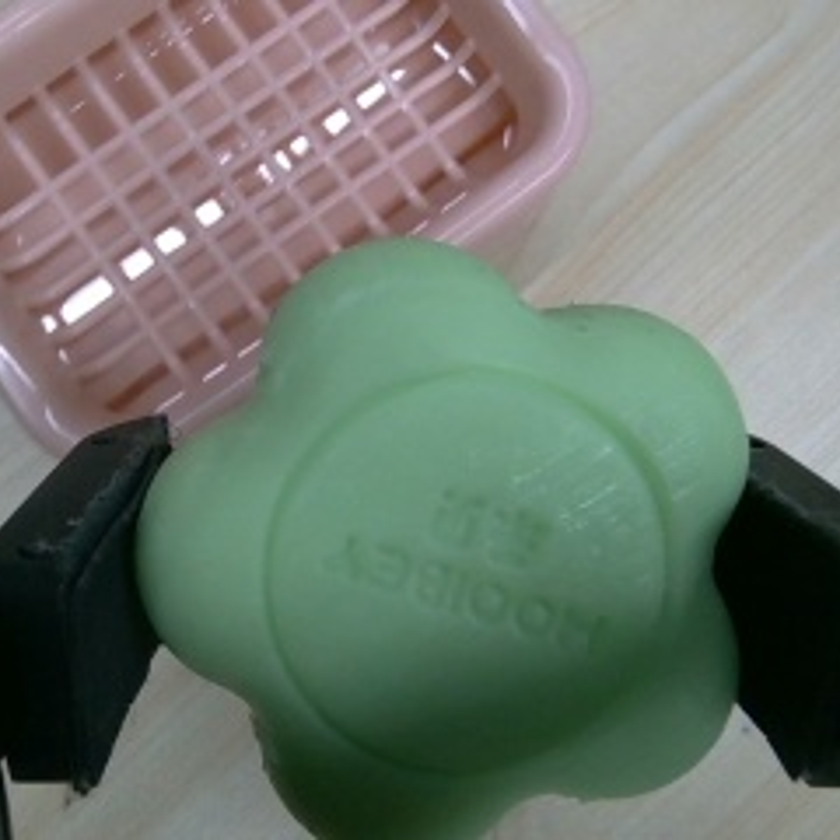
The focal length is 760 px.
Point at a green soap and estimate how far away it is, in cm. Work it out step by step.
Pixel: (428, 533)
Edge pixels: (141, 527), (707, 555)
Apparent size = sqrt((707 - 141)^2 + (555 - 527)^2) = 567 px
Actual size ≈ 5.6 cm
Depth = focal length * actual size / apparent size = 760 * 5.6 / 567 = 7.5 cm
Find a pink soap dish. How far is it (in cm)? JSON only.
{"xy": [134, 152], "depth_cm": 15.7}
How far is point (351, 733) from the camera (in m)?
0.073
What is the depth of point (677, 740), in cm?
7.7
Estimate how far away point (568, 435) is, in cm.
6.8
